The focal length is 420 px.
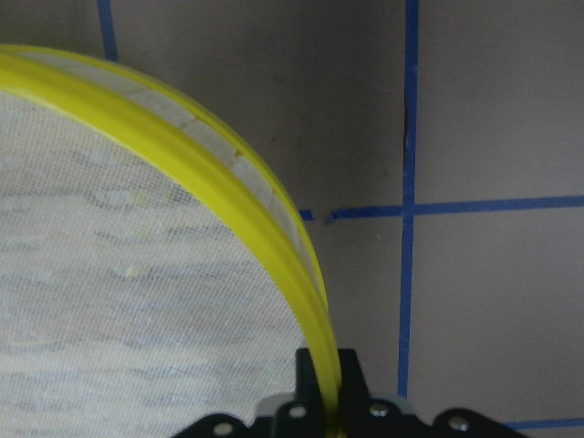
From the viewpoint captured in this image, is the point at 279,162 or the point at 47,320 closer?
the point at 47,320

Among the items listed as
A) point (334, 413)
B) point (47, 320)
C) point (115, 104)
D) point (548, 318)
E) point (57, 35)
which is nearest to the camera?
point (115, 104)

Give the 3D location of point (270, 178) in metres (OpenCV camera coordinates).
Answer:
(-0.010, -0.014, 0.151)

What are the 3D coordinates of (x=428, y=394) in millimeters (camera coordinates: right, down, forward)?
(122, 166, 392)

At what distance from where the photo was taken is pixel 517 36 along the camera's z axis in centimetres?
30.8

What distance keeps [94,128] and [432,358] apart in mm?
359

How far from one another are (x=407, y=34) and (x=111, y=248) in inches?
9.90

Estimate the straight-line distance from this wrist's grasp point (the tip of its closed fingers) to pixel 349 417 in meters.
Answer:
0.047

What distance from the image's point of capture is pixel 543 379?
388 mm

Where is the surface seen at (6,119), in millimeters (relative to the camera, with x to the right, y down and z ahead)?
(-105, -35, 152)

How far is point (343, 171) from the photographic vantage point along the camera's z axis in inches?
13.14

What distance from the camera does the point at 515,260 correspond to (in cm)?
35.5

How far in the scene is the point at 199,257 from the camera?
17.2 cm

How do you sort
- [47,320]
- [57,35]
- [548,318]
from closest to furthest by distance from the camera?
[47,320] → [57,35] → [548,318]

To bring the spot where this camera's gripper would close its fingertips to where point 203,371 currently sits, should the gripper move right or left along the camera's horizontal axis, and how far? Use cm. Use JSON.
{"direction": "left", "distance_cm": 5.2}

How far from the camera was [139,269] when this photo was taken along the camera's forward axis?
178 mm

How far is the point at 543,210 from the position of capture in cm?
34.4

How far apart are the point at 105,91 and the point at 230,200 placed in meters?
0.043

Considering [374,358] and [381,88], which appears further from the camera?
[374,358]

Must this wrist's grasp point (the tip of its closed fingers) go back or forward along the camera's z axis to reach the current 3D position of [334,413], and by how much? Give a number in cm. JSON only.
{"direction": "back", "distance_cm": 2.7}

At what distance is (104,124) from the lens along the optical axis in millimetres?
105

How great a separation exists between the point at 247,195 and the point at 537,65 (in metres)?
0.295

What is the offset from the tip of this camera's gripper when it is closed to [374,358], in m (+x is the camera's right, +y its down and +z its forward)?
(0.059, 0.068, 0.221)

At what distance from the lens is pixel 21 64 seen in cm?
10.3

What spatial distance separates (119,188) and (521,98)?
296 mm

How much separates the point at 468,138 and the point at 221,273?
24.1 cm
